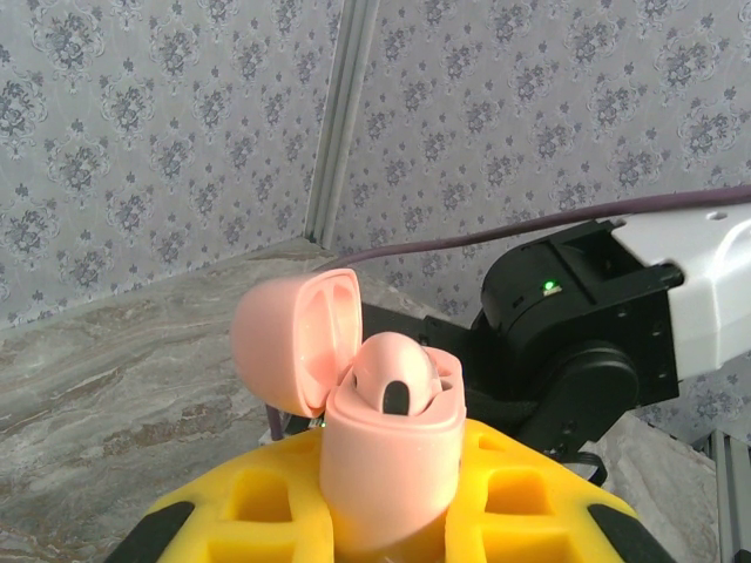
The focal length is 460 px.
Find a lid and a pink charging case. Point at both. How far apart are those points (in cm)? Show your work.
Lid: at (293, 340), depth ≈ 6.0 cm
Pink charging case: at (387, 458), depth ≈ 5.7 cm
Difference in the image plane ≈ 1.9 cm
Depth difference = 6.0 - 5.7 = 0.3 cm
Total distance = √(difference in the image plane² + depth difference²) = √(1.9² + 0.3²) = 1.9 cm
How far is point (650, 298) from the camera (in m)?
0.152
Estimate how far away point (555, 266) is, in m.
0.172
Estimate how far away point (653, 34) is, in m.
0.538
